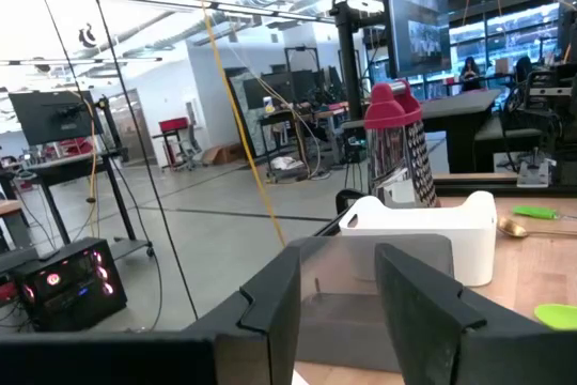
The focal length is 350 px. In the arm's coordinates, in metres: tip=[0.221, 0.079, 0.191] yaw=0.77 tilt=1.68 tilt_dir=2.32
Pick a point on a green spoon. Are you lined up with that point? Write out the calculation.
Green spoon: pixel (563, 317)
Spot straight below the gripper: below the picture
Offset right in the picture ≈ 0.219 m
Offset up in the picture ≈ 0.199 m
Picture right, in the arm's axes = (cos(yaw), sin(yaw)) = (cos(0.77), sin(0.77)) = (0.718, 0.696)
Picture up, in the arm's axes = (-sin(yaw), cos(yaw)) = (-0.696, 0.718)
Move = offset right × picture right + offset up × picture up = 0.219 × (0.718, 0.696) + 0.199 × (-0.696, 0.718) = (0.019, 0.295) m
New position = tip + move = (0.221, 0.079) + (0.019, 0.295) = (0.240, 0.374) m
Length of the move = √(0.019² + 0.295²) = 0.296 m
Lined up (within 0.02 m)? 0.296 ≥ 0.02, so no
